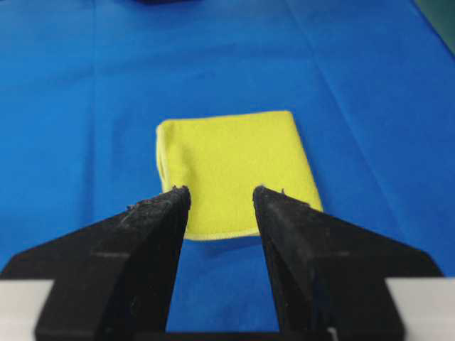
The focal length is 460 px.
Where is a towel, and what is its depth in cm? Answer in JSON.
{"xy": [222, 156], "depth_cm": 46.0}
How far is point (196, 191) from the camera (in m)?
0.428
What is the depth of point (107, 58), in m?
0.617
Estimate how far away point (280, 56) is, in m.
0.602
